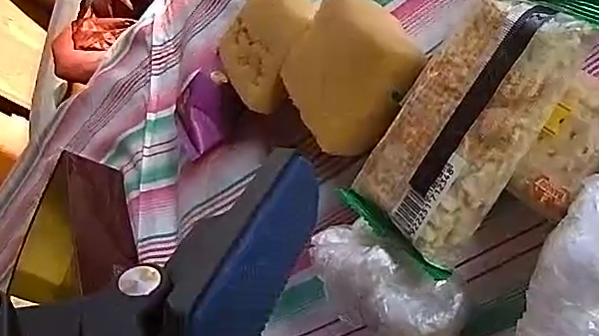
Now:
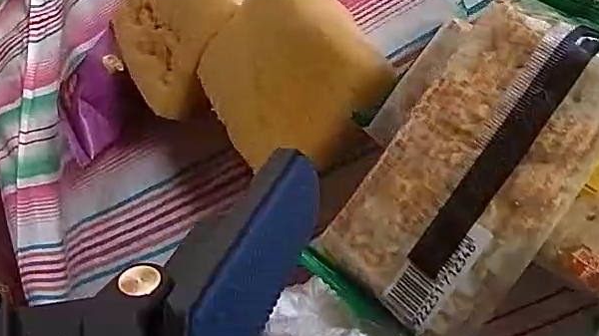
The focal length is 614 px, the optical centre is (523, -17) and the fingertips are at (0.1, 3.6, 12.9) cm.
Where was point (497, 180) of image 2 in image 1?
[469, 121]
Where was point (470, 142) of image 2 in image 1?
[455, 95]
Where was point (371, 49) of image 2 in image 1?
[411, 46]
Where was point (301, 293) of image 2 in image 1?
[345, 228]
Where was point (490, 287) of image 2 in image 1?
[468, 205]
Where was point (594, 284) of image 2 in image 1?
[550, 207]
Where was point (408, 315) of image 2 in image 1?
[407, 227]
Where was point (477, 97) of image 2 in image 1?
[461, 63]
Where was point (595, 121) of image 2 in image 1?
[541, 73]
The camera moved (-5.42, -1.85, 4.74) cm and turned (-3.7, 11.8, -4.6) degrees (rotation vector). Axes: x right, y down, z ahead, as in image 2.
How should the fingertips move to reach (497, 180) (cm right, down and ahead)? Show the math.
Match in image 1: (469, 121)
Lens distortion: small
Corrected for the turn = (469, 121) rotated by (3.7, -11.8, 4.6) degrees = (329, 75)
Parallax in x = 329 − 497 = -168 px
Pixels from centre = 329 − 523 = -194 px
Depth = (focal length × move right − pixels from centre × move ahead) / parallax = (614 × (-5.42) − (-194) × 4.74) / (-168) = (-3327.88 − (-919.56)) / (-168) = -2408.32 / (-168) = 14.3 cm
Right of the camera ≈ -0.6 cm
Down from the camera ≈ 4.8 cm
From the fingertips = (right, down, depth) − fingertips = (-0.6, 4.8, 14.3) − (0.1, 3.6, 12.9) = (-0.7, 1.2, 1.4) cm
Between the fingers? maybe
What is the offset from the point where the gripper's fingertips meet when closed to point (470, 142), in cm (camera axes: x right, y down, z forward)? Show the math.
Match in image 1: (455, 95)
Lens distortion: small
Corrected for the turn = (455, 95) rotated by (3.7, -11.8, 4.6) degrees = (316, 47)
Parallax in x = 316 − 470 = -154 px
Pixels from centre = 316 − 523 = -207 px
Depth = (focal length × move right − pixels from centre × move ahead) / parallax = (614 × (-5.42) − (-207) × 4.74) / (-154) = (-3327.88 − (-981.18)) / (-154) = -2346.7 / (-154) = 15.2 cm
Right of the camera ≈ -1.4 cm
Down from the camera ≈ 4.1 cm
From the fingertips = (right, down, depth) − fingertips = (-1.4, 4.1, 15.2) − (0.1, 3.6, 12.9) = (-1.5, 0.5, 2.3) cm
Between the fingers? no
